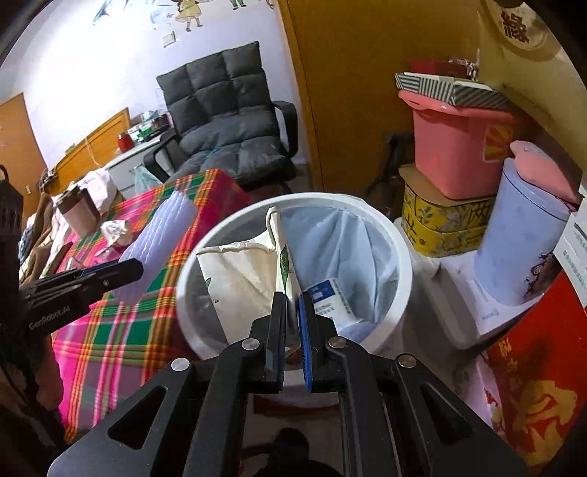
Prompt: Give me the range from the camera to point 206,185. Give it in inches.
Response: Roughly 16.5 inches from the viewpoint.

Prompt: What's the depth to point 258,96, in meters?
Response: Depth: 0.740 meters.

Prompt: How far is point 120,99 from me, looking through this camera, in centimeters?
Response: Maybe 96.4 centimeters.

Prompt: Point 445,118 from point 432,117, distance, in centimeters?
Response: 4.1 centimeters

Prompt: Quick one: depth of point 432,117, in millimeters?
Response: Maybe 316 millimeters.

